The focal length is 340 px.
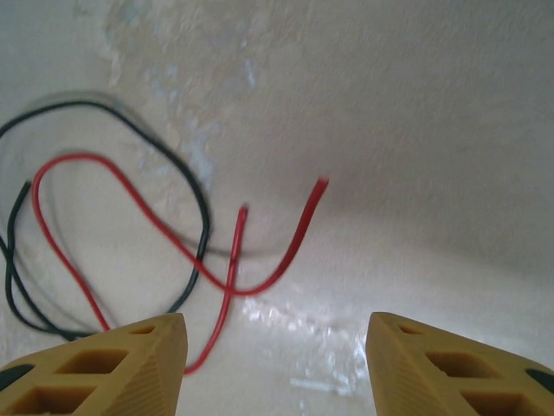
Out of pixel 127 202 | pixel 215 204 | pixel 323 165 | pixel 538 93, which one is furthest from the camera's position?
pixel 127 202

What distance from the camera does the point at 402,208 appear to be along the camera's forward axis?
0.387ft

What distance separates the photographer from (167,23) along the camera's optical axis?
0.464 feet

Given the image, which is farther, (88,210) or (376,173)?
(88,210)

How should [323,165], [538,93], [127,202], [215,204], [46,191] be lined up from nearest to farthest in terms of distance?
[538,93]
[323,165]
[215,204]
[127,202]
[46,191]

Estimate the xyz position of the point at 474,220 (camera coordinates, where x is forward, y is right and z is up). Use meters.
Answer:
(0.110, 0.065, -0.005)

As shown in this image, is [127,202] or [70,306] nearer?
[127,202]

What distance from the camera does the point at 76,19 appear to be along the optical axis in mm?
160

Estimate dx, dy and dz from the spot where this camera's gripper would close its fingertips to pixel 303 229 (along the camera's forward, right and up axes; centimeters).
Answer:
(4.0, 1.0, 2.5)

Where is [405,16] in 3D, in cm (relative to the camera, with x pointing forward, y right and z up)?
(10.7, 4.1, 6.0)

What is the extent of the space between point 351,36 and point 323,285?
0.091 meters

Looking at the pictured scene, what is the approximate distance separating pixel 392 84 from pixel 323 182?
0.041m

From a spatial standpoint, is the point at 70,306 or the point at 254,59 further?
the point at 70,306

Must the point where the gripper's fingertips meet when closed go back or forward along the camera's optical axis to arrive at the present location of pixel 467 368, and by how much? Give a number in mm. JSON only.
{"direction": "back", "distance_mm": 22}

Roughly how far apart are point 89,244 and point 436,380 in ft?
0.590

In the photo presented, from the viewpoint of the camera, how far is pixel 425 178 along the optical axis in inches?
4.47

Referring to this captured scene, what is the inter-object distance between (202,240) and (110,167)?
0.063 meters

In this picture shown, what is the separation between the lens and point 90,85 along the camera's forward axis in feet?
0.539

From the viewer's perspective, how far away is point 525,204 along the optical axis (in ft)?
0.340

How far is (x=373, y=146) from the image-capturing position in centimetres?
11.8

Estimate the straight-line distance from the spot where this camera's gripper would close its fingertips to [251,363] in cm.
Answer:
7.3

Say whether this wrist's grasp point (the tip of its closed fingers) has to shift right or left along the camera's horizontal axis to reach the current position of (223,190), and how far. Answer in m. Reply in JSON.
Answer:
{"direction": "left", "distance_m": 0.022}

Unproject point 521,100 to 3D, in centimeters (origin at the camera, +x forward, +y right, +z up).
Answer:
(10.0, 7.3, 3.1)

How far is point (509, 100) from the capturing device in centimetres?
10.1

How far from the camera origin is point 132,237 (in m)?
0.171

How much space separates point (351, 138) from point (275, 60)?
4.1 centimetres

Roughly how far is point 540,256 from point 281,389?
113 millimetres
